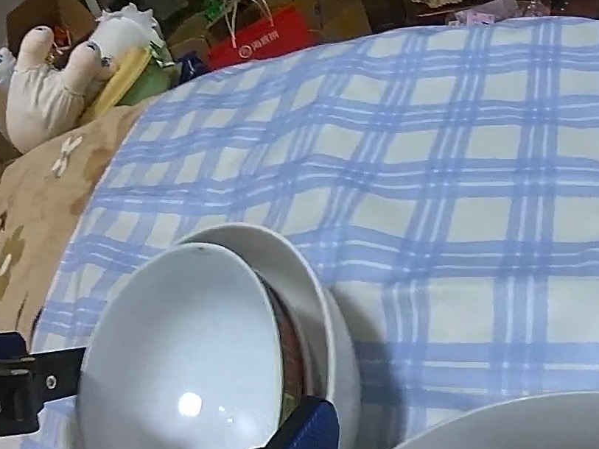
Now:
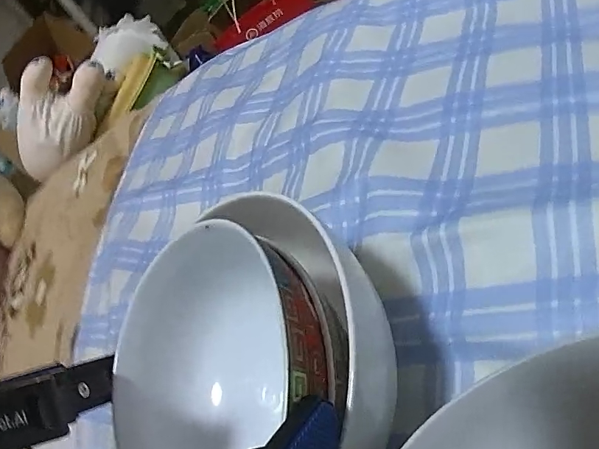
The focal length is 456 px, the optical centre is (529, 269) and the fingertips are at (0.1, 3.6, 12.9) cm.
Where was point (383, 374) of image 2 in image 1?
[350, 407]
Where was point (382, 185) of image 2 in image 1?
[361, 235]
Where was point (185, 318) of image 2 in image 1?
[162, 330]
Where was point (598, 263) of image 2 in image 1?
[548, 334]
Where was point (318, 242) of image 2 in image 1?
[304, 280]
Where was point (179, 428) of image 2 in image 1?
[142, 433]
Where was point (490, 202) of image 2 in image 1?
[458, 267]
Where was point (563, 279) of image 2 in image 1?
[515, 344]
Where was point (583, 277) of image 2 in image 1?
[533, 344]
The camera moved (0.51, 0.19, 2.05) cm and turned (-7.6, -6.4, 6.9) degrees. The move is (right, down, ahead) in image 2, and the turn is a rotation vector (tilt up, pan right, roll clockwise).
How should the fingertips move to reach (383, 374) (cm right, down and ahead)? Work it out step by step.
In image 1: (350, 407)
Lens distortion: too large to triangulate
Depth ~ 12.8 cm
Right of the camera ~ -4.3 cm
Down from the camera ~ 3.1 cm
From the fingertips = (right, down, depth) - fingertips = (-4.3, 3.1, 12.8) - (0.1, 3.6, 12.9) = (-4.4, -0.5, -0.1) cm
Would closing now pinch that exact spot? maybe
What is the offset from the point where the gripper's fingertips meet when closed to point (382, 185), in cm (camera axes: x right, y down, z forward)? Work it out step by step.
In image 1: (361, 235)
Lens distortion: small
Without the rotation = (361, 235) rotated by (7.6, 6.4, -6.9) degrees = (408, 193)
Parallax in x = 408 - 382 = 26 px
Pixels from centre = 408 - 529 = -121 px
Depth = (focal length * move right - pixels from centre * move ahead) / parallax = (456 * 0.51 - (-121) * 2.05) / 26 = (232.56 - (-248.05)) / 26 = 480.61 / 26 = 18.5 cm
Right of the camera ~ -6.3 cm
Down from the camera ~ -3.6 cm
From the fingertips = (right, down, depth) - fingertips = (-6.3, -3.6, 18.5) - (0.1, 3.6, 12.9) = (-6.4, -7.2, 5.6) cm
Would closing now pinch that exact spot? no
